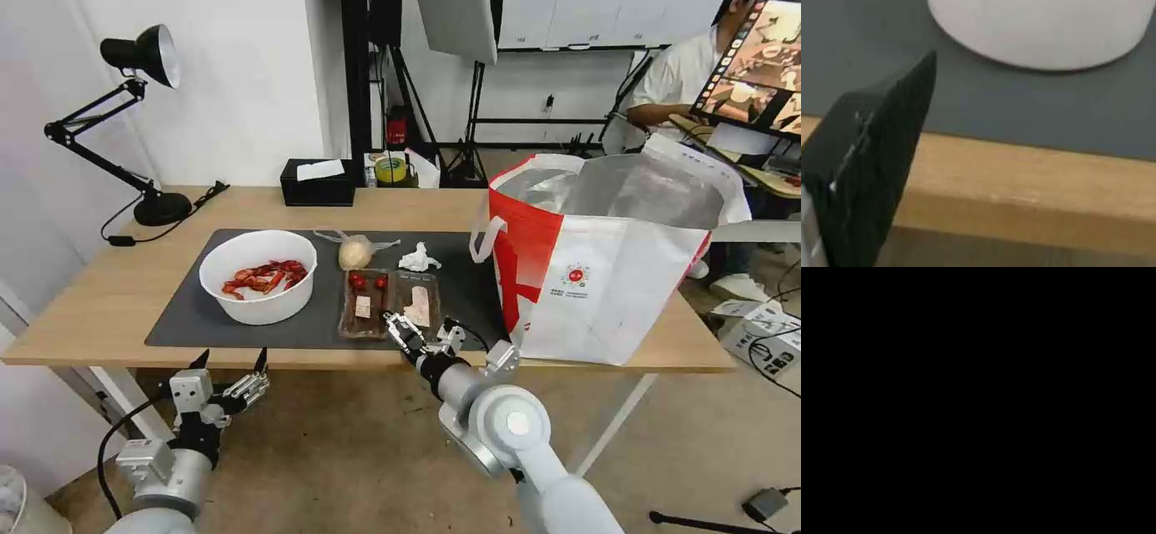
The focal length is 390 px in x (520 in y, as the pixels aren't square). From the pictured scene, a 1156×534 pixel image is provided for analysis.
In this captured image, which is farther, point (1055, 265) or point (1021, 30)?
point (1055, 265)

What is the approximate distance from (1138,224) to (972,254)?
971mm

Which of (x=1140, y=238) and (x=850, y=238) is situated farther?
(x=1140, y=238)

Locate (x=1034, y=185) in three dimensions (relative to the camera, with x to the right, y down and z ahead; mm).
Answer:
(31, 21, 207)

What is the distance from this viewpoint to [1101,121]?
233 millimetres

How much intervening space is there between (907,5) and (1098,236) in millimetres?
207

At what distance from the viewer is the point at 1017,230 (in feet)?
0.692

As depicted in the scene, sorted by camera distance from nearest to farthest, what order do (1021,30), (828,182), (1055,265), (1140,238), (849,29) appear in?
(828,182), (1140,238), (1021,30), (849,29), (1055,265)

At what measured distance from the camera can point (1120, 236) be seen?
0.656 ft

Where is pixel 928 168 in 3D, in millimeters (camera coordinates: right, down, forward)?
(-25, 13, 218)

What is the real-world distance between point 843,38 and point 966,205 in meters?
0.144

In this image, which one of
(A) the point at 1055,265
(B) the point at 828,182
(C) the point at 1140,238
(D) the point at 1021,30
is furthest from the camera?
(A) the point at 1055,265

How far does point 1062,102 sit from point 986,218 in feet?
0.253

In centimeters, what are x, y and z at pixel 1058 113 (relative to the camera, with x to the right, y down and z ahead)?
(5.1, -0.9, 24.0)

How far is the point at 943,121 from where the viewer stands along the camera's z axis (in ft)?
0.778

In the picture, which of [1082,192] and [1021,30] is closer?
[1082,192]

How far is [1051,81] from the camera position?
0.849 ft

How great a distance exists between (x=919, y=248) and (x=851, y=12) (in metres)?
0.904

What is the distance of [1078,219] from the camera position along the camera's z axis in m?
0.199

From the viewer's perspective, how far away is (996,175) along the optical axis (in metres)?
0.212

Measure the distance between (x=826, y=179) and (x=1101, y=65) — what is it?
0.226 m

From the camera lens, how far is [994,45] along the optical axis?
25.8cm

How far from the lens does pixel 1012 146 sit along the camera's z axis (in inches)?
8.85
